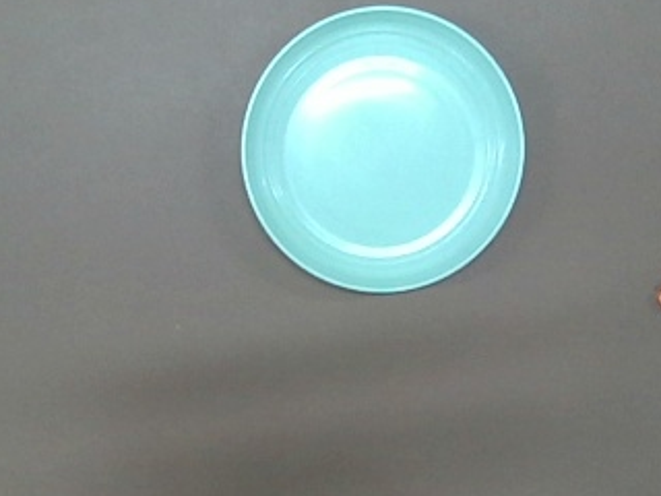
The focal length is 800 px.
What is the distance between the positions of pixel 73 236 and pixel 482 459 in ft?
1.153

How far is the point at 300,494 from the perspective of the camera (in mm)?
611

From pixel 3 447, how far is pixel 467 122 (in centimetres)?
42.3

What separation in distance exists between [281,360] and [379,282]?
96 millimetres

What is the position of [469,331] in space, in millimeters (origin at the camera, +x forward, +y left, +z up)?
(602, -104, -63)

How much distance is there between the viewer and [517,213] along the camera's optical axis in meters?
0.594

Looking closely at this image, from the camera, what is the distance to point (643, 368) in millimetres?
611

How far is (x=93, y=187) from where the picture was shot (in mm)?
580

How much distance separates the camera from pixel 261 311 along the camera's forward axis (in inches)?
23.40

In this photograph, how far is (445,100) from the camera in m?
0.574

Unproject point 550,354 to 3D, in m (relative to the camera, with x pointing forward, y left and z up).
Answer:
(0.607, -0.166, -0.081)

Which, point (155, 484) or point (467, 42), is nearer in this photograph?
point (467, 42)

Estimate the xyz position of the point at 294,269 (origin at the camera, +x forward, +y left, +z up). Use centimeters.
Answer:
(59.2, 2.7, -1.6)

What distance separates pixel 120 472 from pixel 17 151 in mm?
252

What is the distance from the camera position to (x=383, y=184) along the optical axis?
1.902 feet

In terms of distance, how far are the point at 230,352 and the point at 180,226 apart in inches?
3.97

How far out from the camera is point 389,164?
1.898 feet

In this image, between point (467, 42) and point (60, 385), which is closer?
point (467, 42)

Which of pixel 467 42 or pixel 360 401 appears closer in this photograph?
pixel 467 42

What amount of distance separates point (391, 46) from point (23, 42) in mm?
260

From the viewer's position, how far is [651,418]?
0.615 meters
